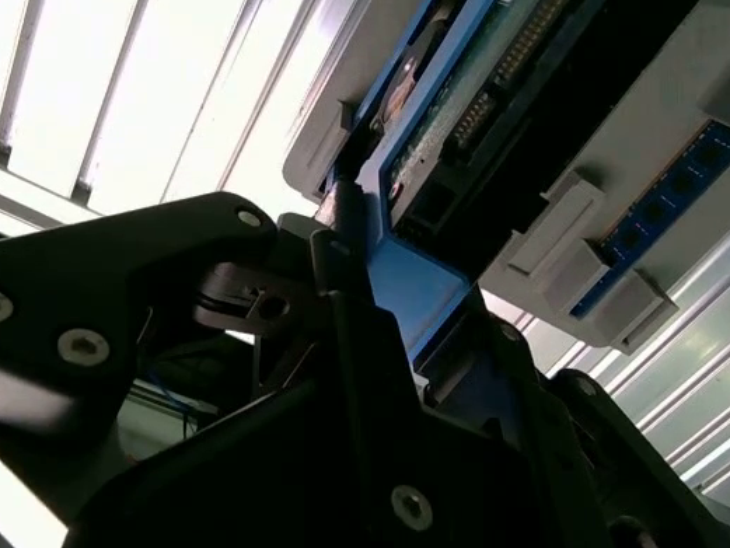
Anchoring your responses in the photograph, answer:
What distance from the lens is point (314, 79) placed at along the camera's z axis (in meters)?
0.243

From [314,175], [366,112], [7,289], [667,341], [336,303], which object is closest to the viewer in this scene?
[7,289]

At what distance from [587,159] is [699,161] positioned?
0.045 meters

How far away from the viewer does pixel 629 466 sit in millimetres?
104

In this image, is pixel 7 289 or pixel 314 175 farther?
pixel 314 175

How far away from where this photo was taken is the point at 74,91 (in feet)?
0.800

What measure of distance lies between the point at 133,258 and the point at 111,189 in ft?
0.685

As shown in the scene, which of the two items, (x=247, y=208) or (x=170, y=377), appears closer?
(x=247, y=208)

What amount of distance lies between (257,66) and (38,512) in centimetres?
21.6

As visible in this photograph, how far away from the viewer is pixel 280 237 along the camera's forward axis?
0.115 m

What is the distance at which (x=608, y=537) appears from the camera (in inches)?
2.96

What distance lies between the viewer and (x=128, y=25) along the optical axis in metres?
0.230

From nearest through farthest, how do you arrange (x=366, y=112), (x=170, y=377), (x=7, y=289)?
1. (x=7, y=289)
2. (x=366, y=112)
3. (x=170, y=377)

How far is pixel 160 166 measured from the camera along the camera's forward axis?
26.3 cm

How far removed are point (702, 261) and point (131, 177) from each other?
29.5cm

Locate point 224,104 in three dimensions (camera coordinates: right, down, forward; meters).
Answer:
(-0.063, -0.076, 0.248)

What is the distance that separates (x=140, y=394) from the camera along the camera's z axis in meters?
1.177

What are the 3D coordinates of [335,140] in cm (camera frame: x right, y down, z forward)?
(-1.3, -5.7, 23.9)

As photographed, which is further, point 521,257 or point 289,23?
point 521,257

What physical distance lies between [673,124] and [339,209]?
7.37 inches

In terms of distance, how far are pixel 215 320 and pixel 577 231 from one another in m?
0.209

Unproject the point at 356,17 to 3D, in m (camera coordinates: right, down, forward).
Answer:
(-0.004, -0.106, 0.230)

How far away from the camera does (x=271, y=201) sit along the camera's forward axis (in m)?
0.273
